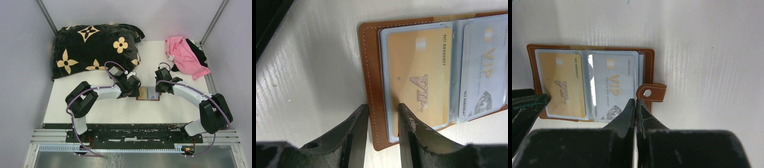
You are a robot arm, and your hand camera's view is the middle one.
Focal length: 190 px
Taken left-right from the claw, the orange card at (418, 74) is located 2.9 cm right.
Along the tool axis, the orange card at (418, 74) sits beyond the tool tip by 1.8 cm.
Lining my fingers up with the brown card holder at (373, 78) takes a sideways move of 0.6 cm left.
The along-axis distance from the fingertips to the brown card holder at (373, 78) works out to 1.1 cm.
